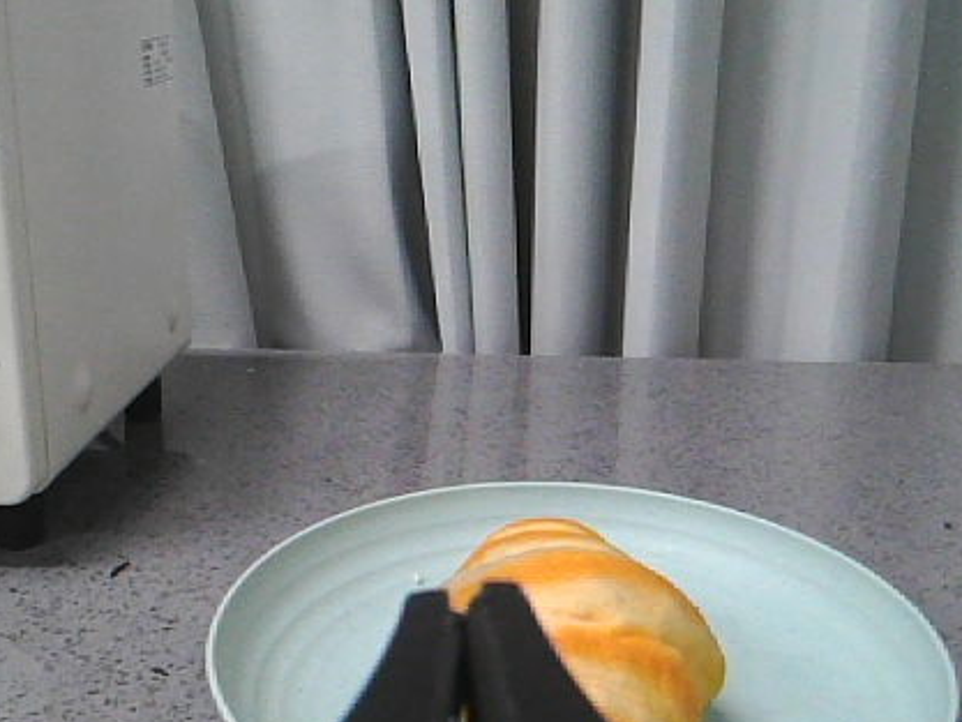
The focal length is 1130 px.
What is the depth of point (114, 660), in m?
0.344
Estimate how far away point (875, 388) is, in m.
0.629
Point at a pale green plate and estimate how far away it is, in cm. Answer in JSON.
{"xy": [838, 707], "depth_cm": 31.7}
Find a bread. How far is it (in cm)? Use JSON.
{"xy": [598, 628], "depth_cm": 28.2}
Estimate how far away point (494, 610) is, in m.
0.105
